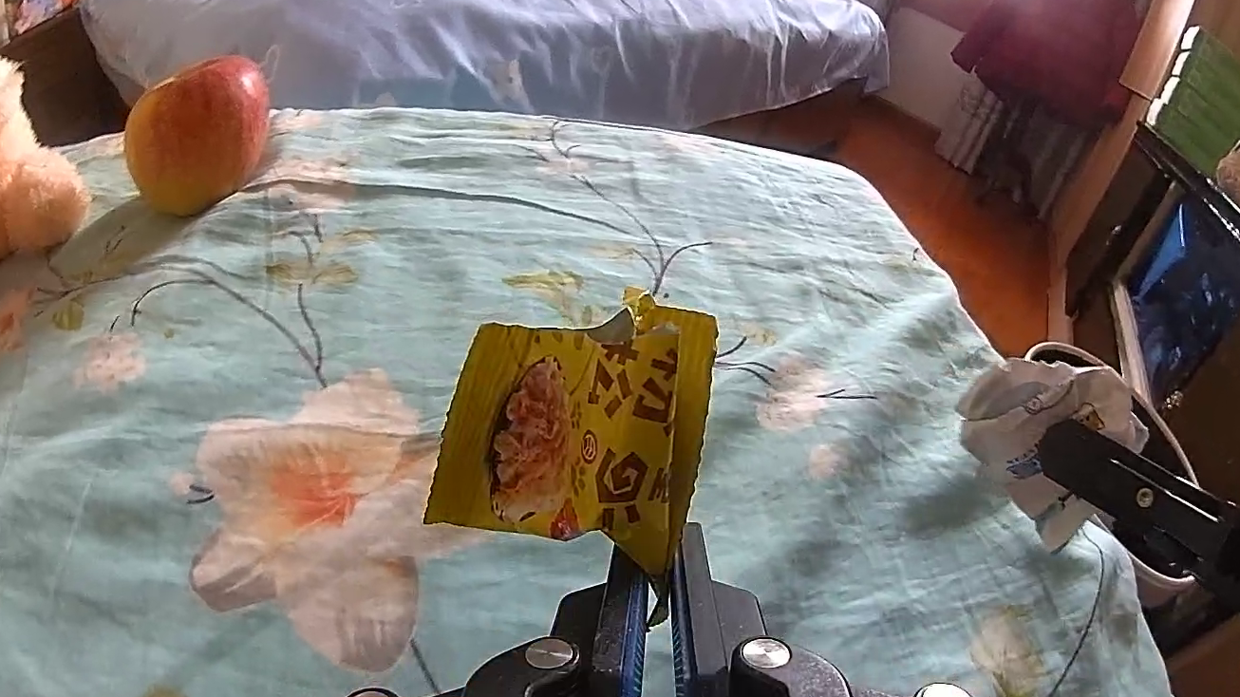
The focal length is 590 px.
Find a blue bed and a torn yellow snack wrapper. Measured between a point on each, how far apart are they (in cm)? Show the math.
Blue bed: pixel (490, 17), depth ≈ 46.8 cm
Torn yellow snack wrapper: pixel (575, 435), depth ≈ 10.2 cm
Difference in the image plane ≈ 39.6 cm
Depth difference = 46.8 − 10.2 = 36.6 cm
Distance = √(difference in the image plane² + depth difference²) = √(39.6² + 36.6²) = 53.9 cm
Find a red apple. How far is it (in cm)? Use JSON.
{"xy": [196, 136], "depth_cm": 20.3}
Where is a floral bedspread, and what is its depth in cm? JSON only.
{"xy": [300, 359], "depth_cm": 19.2}
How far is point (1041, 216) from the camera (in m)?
1.964
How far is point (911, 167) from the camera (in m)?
1.889
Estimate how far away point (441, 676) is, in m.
0.133
